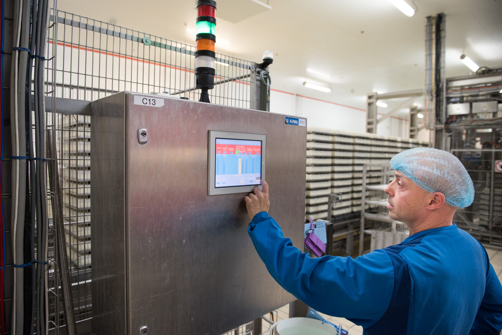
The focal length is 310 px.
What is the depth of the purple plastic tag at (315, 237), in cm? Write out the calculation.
Opposite edges: (318, 221), (317, 256)
Real size ≈ 24.4 cm
Apparent size = sqrt((318 - 317)^2 + (256 - 221)^2) = 35 px
Depth = focal length * real size / apparent size = 310 * 24.4 / 35 = 216.1 cm
